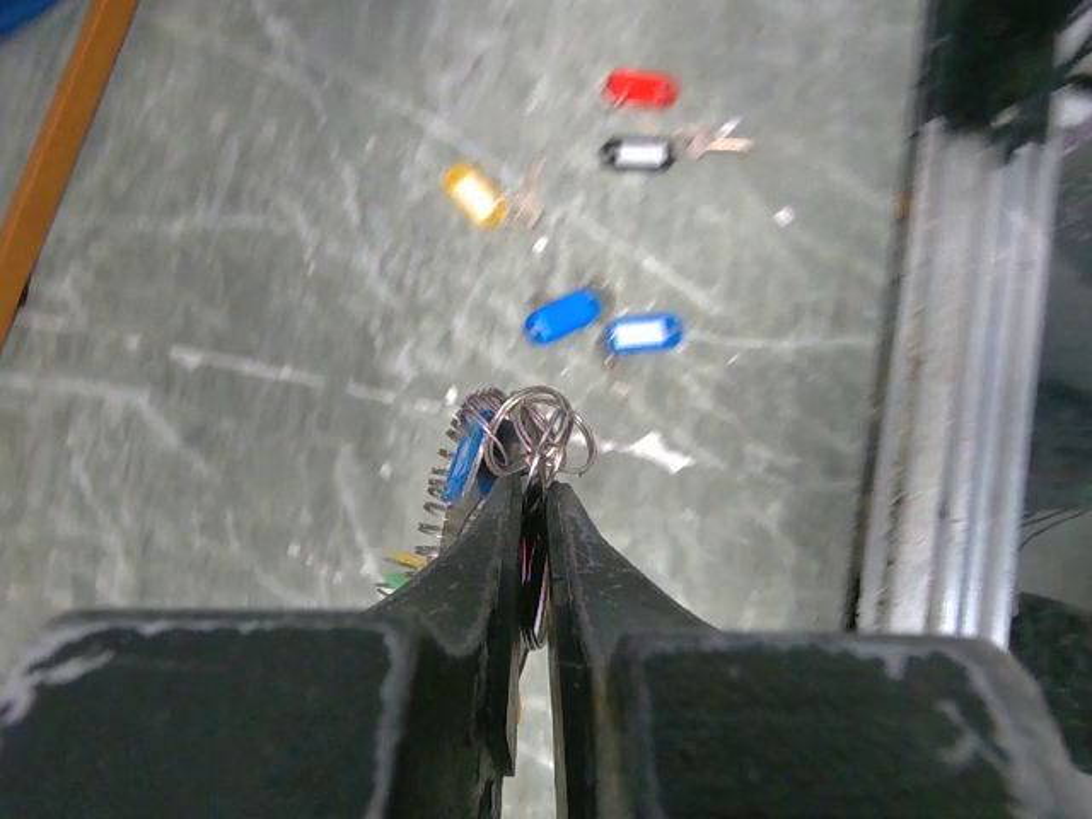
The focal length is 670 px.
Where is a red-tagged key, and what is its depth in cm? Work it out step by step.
Pixel: (627, 89)
Opposite edges: (605, 87), (678, 89)
Size in pixels = √((678 − 605)² + (89 − 87)²) = 73 px
True size ≈ 4.9 cm
Depth = focal length × true size ÷ size in pixels = 670 × 4.9 ÷ 73 = 45.0 cm
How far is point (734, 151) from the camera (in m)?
0.440
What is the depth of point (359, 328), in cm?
41.4
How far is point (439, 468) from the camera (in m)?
0.399
